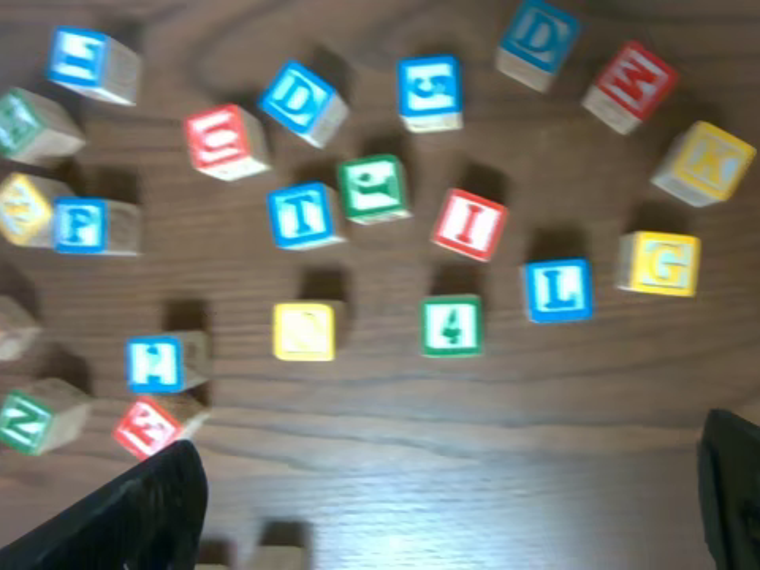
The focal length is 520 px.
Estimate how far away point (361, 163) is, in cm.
27.0
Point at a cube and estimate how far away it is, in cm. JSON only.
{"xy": [304, 103], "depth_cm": 27.2}
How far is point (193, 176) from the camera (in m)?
0.308
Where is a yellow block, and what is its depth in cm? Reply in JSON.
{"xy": [304, 319], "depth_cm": 27.3}
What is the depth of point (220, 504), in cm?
31.1
